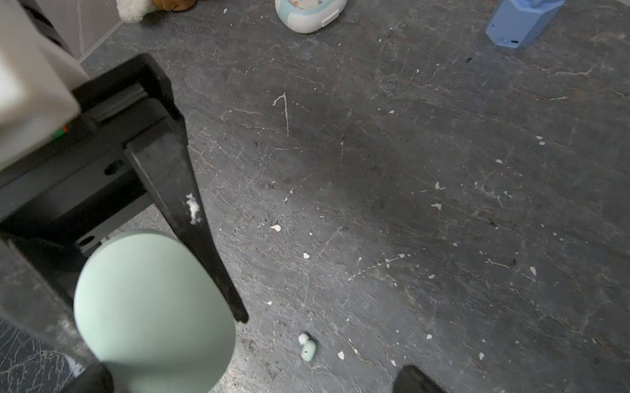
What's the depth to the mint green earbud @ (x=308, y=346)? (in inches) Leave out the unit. 13.5
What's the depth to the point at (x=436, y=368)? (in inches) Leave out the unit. 13.8
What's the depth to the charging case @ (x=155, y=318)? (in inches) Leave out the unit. 3.5
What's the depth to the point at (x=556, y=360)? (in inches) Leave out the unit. 14.0
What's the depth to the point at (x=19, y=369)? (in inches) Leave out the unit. 13.2
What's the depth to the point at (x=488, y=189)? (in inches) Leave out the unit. 16.2
